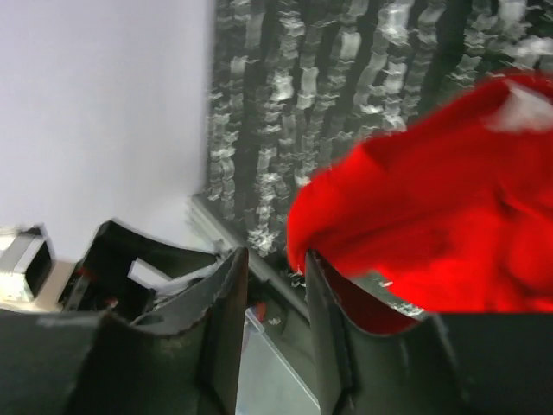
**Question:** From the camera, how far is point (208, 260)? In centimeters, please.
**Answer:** I'd say 36.3 cm.

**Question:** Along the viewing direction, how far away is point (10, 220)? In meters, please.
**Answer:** Roughly 0.637 m from the viewpoint.

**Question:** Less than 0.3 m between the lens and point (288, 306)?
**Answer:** no

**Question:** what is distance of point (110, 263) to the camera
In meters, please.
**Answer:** It's 0.349 m away.

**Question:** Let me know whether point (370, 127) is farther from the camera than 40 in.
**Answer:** no

